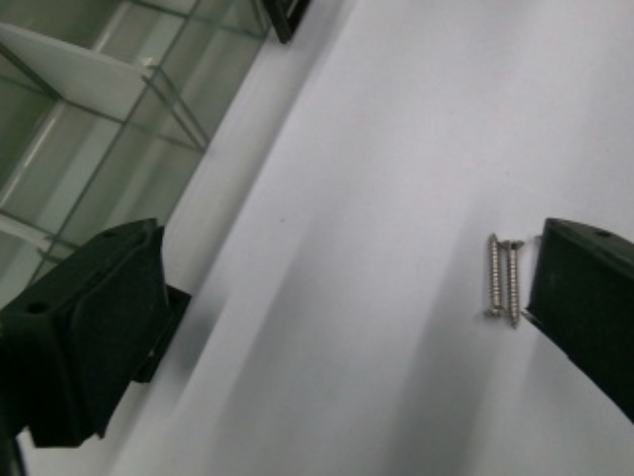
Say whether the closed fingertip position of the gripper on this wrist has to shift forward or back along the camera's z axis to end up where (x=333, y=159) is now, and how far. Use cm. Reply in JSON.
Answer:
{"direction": "forward", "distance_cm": 3.0}

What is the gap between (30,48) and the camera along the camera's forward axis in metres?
0.123

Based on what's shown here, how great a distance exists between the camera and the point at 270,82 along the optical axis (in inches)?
6.01

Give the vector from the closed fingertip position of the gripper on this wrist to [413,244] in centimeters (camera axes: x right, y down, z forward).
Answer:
(1.9, 0.0, 2.0)

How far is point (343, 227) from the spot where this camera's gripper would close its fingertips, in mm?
25

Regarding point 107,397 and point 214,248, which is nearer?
point 107,397

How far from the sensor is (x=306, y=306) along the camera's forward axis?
130 millimetres

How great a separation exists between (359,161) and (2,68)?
116mm

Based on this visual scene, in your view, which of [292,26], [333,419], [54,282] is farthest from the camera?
[292,26]

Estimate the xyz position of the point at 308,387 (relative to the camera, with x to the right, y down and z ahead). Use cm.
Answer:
(-0.3, 4.3, 12.4)

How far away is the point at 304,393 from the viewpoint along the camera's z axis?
124mm

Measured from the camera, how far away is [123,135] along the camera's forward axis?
105 mm

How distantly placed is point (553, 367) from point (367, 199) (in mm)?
72

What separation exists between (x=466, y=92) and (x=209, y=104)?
8.5cm

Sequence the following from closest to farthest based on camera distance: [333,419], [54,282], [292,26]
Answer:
[54,282] → [333,419] → [292,26]

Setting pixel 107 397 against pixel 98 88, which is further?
pixel 98 88

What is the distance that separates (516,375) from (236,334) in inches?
3.19

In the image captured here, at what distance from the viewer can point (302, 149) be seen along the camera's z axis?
0.144 m

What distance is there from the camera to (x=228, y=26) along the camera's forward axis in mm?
129

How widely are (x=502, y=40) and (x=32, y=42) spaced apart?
5.75 inches

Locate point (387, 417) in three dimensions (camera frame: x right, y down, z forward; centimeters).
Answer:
(2.0, 5.0, 12.0)

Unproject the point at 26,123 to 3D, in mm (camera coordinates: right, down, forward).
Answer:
(-102, -40, 150)

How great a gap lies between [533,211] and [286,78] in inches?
3.68

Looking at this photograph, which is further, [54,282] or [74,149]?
[74,149]

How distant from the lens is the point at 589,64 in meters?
0.141

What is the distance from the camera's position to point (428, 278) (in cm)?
12.8

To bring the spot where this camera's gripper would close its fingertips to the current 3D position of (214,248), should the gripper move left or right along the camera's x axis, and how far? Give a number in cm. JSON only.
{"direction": "left", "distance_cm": 4.3}
